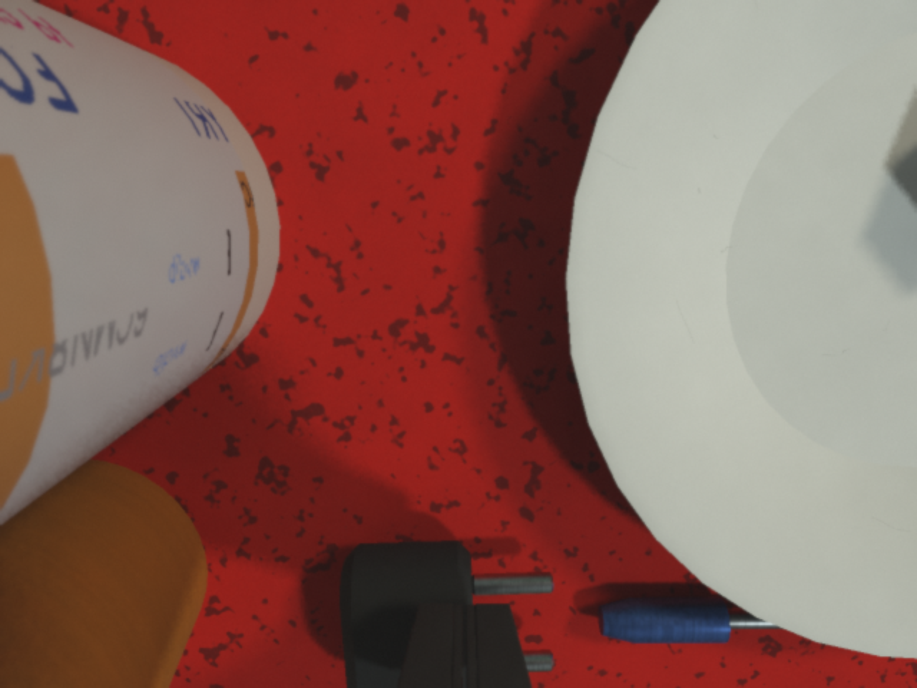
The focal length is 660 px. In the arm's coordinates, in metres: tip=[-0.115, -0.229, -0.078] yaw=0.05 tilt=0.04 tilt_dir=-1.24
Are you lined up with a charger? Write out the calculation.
Charger: at (396, 594)
Where the gripper would land: (463, 627)
Offset right in the picture ≈ -0.014 m
Offset up in the picture ≈ 0.007 m
Picture right, in the arm's axes = (cos(yaw), sin(yaw)) = (cos(0.05), sin(0.05)) = (0.999, 0.050)
Picture up, in the arm's axes = (-sin(yaw), cos(yaw)) = (-0.050, 0.999)
Move = offset right × picture right + offset up × picture up = -0.014 × (0.999, 0.050) + 0.007 × (-0.050, 0.999) = (-0.014, 0.006) m
New position = tip + move = (-0.115, -0.229) + (-0.014, 0.006) = (-0.129, -0.223) m
Distance to move = √((-0.014)² + 0.006²) = 0.015 m
Lined up (within 0.02 m)? 0.015 < 0.02, so yes
